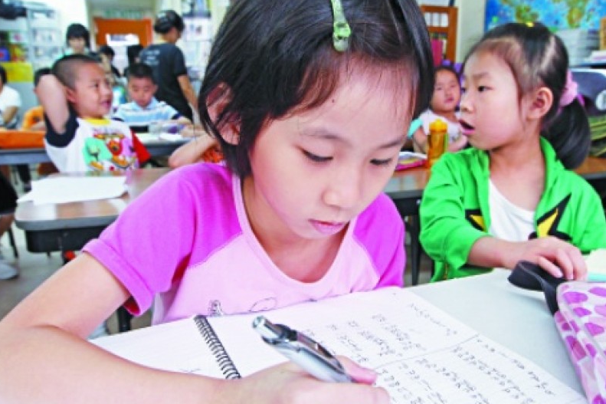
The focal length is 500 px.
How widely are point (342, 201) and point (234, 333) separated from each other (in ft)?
0.62

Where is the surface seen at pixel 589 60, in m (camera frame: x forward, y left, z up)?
(2.60, -1.50, 0.74)

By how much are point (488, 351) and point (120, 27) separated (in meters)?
9.55

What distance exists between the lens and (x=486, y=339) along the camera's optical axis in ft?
1.79

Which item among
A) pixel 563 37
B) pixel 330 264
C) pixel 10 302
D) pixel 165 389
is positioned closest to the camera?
pixel 165 389

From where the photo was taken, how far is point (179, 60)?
3.80m

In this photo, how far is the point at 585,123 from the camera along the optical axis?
4.12ft

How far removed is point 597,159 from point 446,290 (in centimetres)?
192

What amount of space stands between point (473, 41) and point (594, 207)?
0.55m

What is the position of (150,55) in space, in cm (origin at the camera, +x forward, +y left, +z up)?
(385, 113, 108)

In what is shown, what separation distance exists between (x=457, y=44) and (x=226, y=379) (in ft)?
14.0

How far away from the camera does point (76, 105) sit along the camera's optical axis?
218 cm

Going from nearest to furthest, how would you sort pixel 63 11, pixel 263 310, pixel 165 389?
pixel 165 389, pixel 263 310, pixel 63 11

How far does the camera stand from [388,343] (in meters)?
0.53

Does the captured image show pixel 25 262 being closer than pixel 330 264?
No

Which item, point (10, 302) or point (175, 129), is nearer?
point (10, 302)

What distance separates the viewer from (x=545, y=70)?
113 centimetres

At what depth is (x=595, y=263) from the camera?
29.2 inches

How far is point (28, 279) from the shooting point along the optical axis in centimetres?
264

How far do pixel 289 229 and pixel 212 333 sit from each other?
21cm

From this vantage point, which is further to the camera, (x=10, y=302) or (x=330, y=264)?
(x=10, y=302)

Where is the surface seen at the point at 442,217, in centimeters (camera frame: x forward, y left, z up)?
(107, -30, -3)

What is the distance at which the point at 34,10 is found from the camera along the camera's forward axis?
699 cm
